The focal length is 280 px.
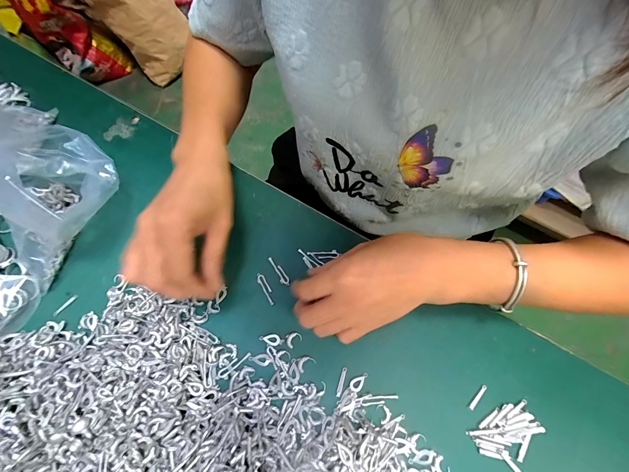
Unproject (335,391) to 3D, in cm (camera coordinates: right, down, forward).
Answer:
(1.8, 13.3, 24.3)

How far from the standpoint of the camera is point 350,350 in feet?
0.84

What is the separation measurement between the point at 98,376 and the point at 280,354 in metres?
0.15

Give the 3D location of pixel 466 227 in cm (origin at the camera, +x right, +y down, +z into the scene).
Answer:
(19.4, -1.1, 36.4)

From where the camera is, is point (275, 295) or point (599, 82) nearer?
point (599, 82)

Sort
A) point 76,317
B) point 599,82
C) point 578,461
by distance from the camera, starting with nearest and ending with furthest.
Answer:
point 599,82
point 578,461
point 76,317

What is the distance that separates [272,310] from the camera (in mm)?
271

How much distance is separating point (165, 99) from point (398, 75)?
58.67 inches

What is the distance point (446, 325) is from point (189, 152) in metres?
0.27

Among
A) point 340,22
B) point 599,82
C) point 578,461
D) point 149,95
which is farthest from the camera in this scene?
point 149,95

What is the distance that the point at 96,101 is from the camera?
357 millimetres

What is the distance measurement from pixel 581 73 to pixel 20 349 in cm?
45.2

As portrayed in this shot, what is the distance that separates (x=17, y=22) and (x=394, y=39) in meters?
1.78

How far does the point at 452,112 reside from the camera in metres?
0.18

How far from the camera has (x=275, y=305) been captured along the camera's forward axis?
27.2 cm

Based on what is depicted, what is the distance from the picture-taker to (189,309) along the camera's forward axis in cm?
26.8

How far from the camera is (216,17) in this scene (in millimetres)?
278

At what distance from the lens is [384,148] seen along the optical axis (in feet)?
0.71

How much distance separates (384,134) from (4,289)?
0.37 m

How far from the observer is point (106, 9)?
44.86 inches

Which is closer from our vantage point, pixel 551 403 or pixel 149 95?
pixel 551 403

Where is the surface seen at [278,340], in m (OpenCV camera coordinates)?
(-0.033, 0.095, 0.259)

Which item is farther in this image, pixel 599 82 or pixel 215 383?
pixel 215 383
